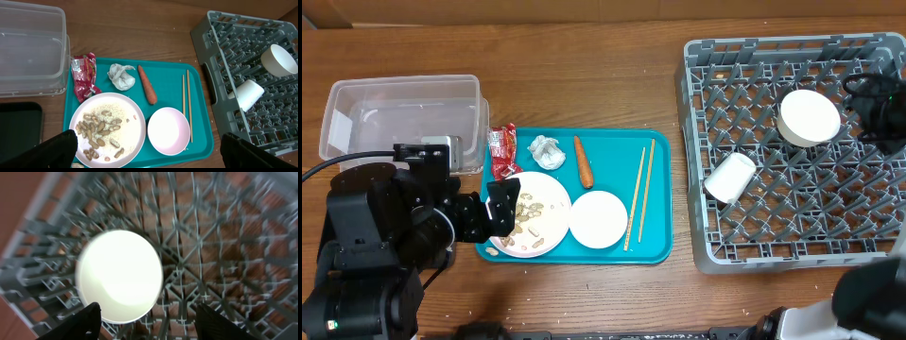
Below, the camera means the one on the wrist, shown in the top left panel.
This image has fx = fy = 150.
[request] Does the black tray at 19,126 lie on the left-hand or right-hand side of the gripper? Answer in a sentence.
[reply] Compared with the jaws, the black tray at 19,126 is off to the left.
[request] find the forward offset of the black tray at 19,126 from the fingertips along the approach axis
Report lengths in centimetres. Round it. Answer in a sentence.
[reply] The forward distance from the fingertips along the gripper's axis to the black tray at 19,126 is 19 cm.
